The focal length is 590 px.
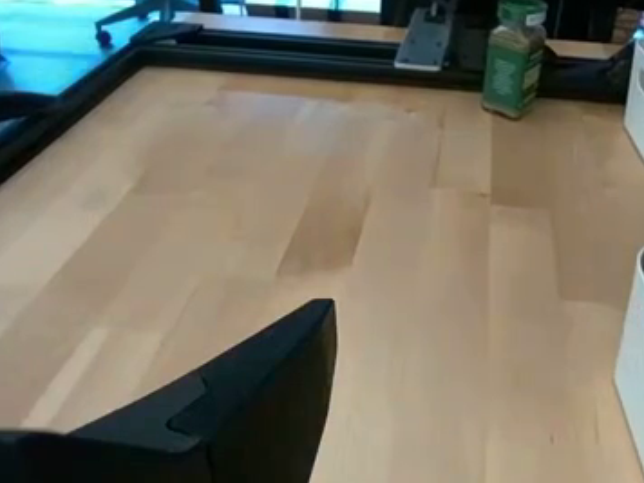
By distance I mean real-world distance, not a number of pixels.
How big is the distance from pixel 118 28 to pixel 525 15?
9.990ft

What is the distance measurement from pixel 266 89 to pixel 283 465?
57.6 centimetres

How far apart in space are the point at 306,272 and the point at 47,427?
0.545 ft

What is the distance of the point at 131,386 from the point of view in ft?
1.119

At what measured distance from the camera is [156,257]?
425 mm

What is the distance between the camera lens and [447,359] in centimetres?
33.6

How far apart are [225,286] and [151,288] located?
0.047 meters

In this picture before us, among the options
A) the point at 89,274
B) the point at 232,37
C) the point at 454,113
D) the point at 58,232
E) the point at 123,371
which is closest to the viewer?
the point at 123,371

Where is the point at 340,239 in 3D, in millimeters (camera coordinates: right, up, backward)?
(15, 1, -426)

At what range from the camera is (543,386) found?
0.315m

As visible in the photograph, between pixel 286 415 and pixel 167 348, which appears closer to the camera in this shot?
pixel 286 415

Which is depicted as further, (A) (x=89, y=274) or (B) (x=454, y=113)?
(B) (x=454, y=113)

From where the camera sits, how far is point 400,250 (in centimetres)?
41.2

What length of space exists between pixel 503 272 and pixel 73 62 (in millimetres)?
2856

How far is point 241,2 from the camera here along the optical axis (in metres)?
3.061

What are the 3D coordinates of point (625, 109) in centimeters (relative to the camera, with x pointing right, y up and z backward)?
(31.2, 13.7, -55.8)

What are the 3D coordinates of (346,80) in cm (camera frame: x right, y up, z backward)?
(2.8, 17.4, -63.3)

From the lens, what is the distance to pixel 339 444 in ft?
0.987

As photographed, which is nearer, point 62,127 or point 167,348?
point 167,348

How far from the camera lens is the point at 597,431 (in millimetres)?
290

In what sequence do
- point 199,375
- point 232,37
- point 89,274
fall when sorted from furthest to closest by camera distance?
1. point 232,37
2. point 89,274
3. point 199,375

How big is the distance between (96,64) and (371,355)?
457 mm

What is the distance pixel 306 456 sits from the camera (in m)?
0.091
